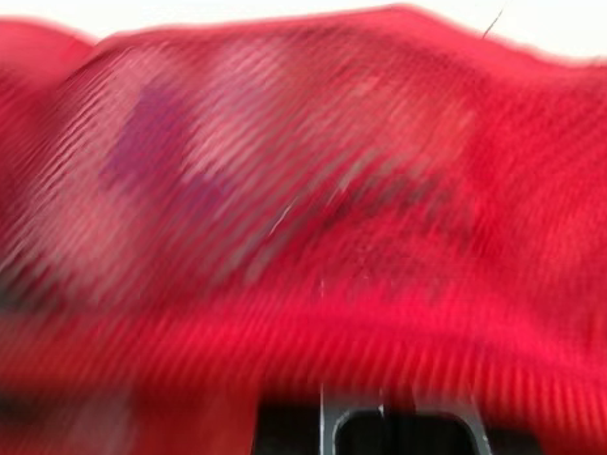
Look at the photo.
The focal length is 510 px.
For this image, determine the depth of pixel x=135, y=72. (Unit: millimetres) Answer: 108
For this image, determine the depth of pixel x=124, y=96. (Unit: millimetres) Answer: 105
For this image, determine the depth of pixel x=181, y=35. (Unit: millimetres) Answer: 114
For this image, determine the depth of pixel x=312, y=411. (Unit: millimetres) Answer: 61
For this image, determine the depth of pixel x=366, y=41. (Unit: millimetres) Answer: 101
